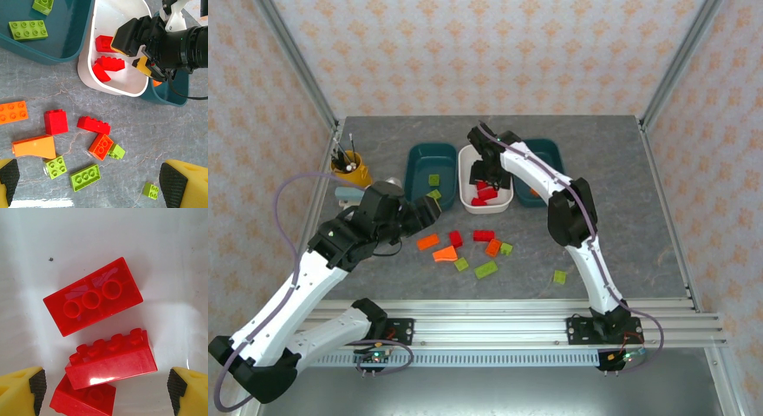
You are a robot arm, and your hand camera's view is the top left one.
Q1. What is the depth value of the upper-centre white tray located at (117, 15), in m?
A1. Its depth is about 0.438 meters.

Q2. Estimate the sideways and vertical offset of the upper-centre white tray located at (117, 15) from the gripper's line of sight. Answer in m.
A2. The offset is 0.071 meters to the right and 0.088 meters up.

